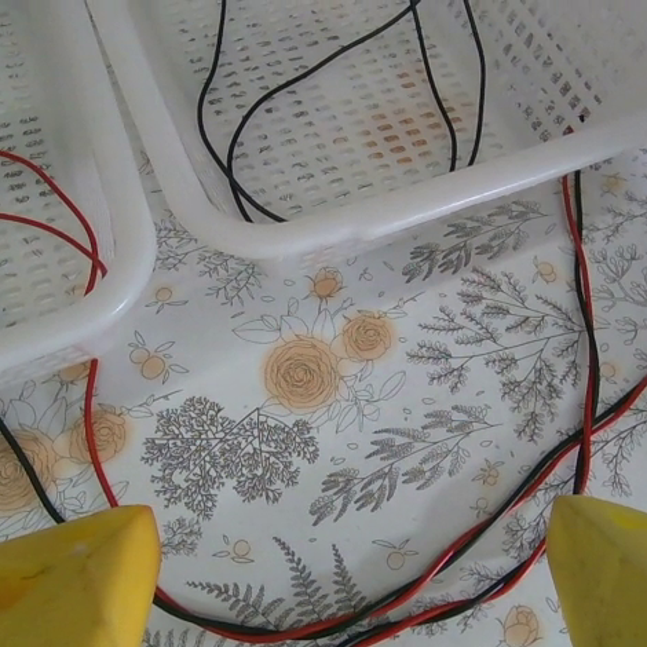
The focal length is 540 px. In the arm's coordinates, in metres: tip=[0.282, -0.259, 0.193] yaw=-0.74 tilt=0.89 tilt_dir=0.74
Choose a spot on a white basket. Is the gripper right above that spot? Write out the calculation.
White basket: at (6, 75)
Going straight down, the gripper lands at: (310, 560)
Error right in the image ≈ -0.200 m
Error up in the image ≈ 0.282 m
Image right, in the arm's axes = (cos(yaw), sin(yaw)) = (cos(-0.74), sin(-0.74)) = (0.738, -0.674)
Image up, in the arm's axes = (-sin(yaw), cos(yaw)) = (0.674, 0.738)
Move = error right × image right + error up × image up = -0.200 × (0.738, -0.674) + 0.282 × (0.674, 0.738) = (0.042, 0.343) m
New position = tip + move = (0.282, -0.259) + (0.042, 0.343) = (0.324, 0.084) m
Length of the move = √(0.042² + 0.343²) = 0.346 m
Lined up (within 0.02 m)? 0.346 ≥ 0.02, so no
